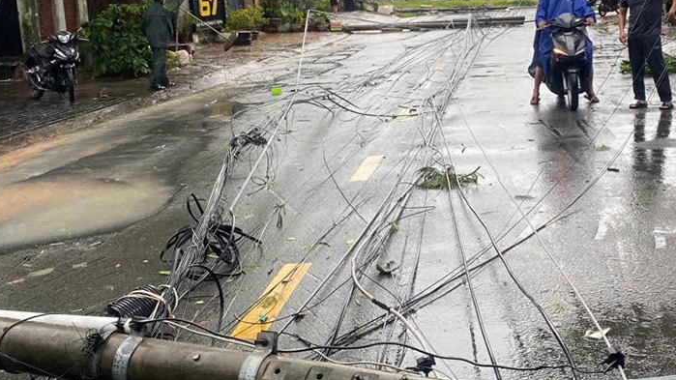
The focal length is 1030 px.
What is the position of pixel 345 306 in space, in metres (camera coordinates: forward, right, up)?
(5.81, 0.04, -0.66)

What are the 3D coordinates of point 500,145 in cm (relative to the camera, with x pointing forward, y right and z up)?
(1113, 177, 48)

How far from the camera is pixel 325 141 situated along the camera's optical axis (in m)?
12.3

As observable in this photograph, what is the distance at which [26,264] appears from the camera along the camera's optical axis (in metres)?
7.46

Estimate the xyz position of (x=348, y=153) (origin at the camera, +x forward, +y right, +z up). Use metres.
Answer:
(11.29, 0.12, 0.40)

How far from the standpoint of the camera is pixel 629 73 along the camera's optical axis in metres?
17.7

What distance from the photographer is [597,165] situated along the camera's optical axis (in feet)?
31.6

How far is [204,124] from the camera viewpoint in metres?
14.8

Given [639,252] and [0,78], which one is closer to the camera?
[639,252]

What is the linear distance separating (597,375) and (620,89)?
11.7 m

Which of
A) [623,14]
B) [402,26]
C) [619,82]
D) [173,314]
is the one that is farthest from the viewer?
[402,26]

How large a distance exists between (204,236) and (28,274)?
130cm

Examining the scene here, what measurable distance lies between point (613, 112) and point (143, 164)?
19.3ft

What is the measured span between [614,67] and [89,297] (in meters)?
14.6

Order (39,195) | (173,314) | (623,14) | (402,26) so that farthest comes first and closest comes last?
(402,26), (623,14), (39,195), (173,314)

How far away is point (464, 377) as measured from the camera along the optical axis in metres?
4.75

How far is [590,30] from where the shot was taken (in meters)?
32.5

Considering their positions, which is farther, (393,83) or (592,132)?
(393,83)

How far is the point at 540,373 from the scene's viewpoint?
4739 mm

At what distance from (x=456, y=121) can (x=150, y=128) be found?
177 inches

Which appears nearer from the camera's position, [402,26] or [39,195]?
[39,195]

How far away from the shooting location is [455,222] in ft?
25.5

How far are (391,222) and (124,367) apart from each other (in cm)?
378
